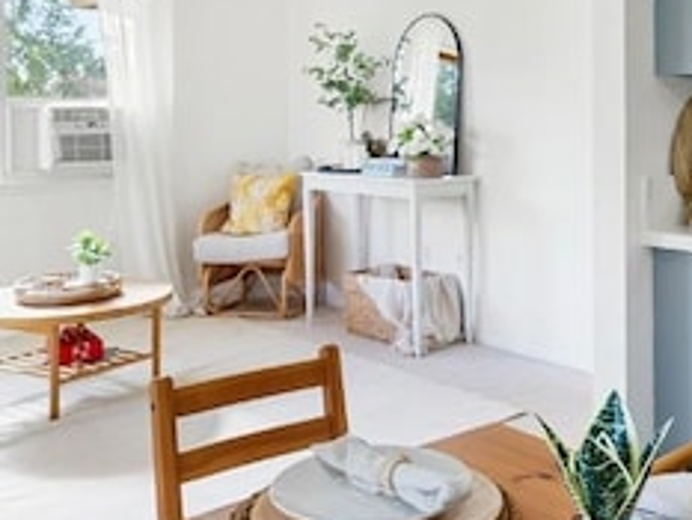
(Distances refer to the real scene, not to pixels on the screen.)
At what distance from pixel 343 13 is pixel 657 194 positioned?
3714 mm

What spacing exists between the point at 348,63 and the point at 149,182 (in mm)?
1443

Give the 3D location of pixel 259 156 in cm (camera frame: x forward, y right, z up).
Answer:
(653, -57, 77)

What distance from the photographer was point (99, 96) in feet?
19.4

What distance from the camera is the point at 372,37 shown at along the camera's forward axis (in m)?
5.65

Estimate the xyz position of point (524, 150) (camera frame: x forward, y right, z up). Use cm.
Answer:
(470, 97, 60)

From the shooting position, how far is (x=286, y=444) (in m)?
1.62

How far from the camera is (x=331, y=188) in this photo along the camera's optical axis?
17.8 ft

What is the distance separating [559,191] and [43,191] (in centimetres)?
312

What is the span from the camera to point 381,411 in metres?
4.00

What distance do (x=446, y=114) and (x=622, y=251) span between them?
263 centimetres

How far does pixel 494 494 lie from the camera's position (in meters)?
1.30

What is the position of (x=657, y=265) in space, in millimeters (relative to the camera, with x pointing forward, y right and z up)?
(2643, 964, -21)

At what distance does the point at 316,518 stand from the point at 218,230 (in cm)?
502

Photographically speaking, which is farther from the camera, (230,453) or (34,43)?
(34,43)

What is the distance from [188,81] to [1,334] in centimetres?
188

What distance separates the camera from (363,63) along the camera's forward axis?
18.4 feet

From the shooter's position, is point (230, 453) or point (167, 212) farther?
point (167, 212)

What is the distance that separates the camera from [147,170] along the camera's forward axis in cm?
588

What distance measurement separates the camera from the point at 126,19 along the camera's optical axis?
5717 millimetres
